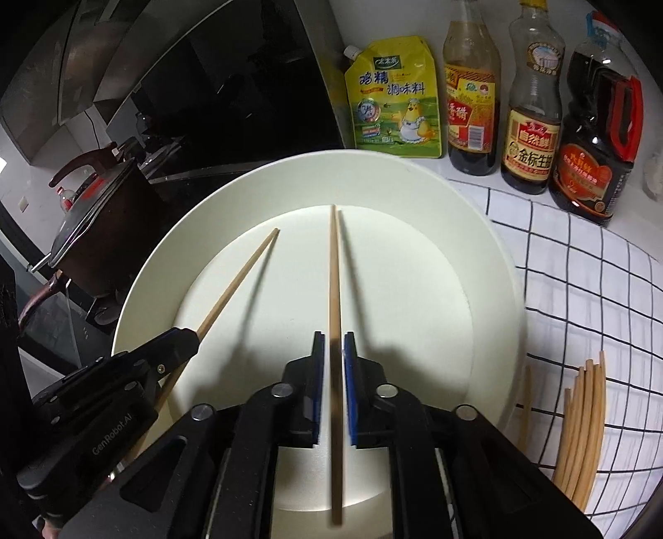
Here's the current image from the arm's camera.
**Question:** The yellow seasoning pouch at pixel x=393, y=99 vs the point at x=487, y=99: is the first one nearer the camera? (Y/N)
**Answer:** N.

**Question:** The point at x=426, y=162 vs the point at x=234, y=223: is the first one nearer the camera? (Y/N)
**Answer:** N.

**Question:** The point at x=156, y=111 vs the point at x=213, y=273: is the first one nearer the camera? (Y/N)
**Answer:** N.

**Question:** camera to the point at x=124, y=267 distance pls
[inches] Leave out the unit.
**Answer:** 9.2

